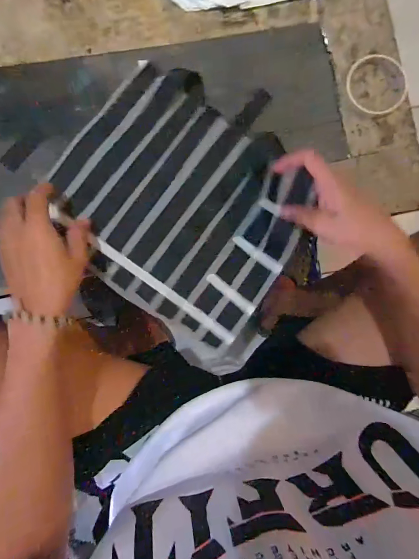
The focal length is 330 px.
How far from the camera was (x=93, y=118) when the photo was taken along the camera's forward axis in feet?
1.501

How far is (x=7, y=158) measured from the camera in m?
0.440

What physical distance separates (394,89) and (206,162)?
29.4cm

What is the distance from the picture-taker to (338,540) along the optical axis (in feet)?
0.735

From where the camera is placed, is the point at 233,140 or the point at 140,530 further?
the point at 233,140

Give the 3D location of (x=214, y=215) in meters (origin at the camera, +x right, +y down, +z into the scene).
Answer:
(0.007, -0.088, 0.458)

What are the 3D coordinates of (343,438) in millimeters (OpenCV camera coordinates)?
(132, 156, 327)

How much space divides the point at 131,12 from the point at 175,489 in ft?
1.988

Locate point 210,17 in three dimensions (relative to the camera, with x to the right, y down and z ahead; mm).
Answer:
(2, -379, 481)

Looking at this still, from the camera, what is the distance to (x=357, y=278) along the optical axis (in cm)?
48.0

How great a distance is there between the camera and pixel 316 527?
0.772ft

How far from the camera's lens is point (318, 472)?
0.298 meters

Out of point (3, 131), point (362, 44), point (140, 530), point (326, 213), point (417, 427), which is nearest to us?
point (140, 530)

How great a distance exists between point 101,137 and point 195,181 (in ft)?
0.461

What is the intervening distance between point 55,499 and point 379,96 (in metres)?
0.651

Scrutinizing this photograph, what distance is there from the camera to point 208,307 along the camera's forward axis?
446 millimetres

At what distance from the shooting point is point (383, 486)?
26.4 centimetres

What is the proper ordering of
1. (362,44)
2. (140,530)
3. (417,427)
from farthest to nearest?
(362,44) > (417,427) > (140,530)

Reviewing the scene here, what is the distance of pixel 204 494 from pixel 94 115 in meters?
0.472

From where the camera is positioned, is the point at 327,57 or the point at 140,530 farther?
the point at 327,57

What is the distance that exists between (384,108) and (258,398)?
0.450m

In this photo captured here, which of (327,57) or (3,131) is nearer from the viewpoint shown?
(3,131)

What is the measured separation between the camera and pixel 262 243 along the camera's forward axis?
446 millimetres
